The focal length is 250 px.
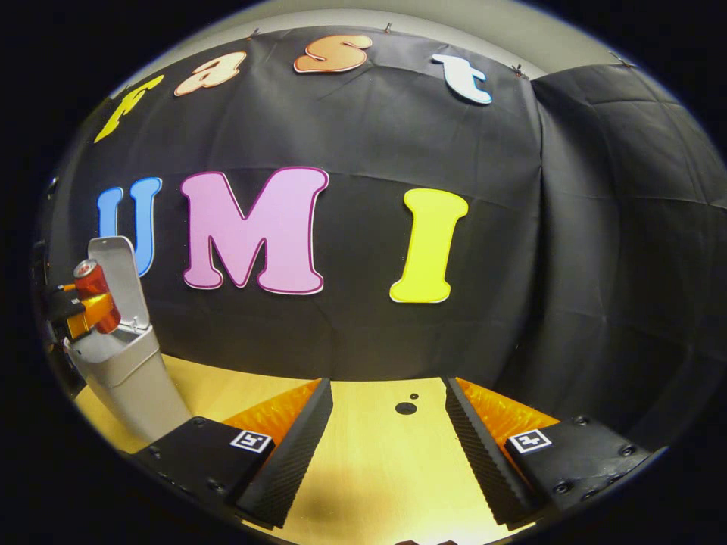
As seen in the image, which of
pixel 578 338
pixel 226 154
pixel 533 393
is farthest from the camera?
pixel 533 393

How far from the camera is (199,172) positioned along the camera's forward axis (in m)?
0.414

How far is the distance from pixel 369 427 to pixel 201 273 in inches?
21.97

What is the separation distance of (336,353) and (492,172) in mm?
686

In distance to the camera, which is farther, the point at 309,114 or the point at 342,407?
the point at 342,407

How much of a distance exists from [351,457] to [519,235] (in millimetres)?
765

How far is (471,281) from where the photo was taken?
587mm

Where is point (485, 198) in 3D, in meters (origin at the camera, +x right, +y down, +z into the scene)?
(0.310, -0.221, 0.539)

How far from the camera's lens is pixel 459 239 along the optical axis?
554mm

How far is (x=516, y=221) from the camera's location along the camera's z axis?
0.571 metres

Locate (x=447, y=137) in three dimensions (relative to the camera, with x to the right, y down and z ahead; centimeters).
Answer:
(20.1, -38.9, 48.8)

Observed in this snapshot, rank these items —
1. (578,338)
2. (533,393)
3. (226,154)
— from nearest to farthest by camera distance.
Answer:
(226,154), (578,338), (533,393)

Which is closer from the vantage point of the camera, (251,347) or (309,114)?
(309,114)

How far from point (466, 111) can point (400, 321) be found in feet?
2.243

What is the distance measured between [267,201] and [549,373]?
946 millimetres

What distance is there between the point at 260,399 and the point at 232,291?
32.1cm

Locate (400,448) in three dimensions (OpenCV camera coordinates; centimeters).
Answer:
(6.7, 40.8, 36.2)

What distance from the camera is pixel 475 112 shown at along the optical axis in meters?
0.480

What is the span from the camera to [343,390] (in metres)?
0.584

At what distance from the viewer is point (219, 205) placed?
1.449 feet

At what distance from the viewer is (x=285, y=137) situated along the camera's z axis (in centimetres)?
43.4

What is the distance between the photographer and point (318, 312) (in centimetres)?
54.8
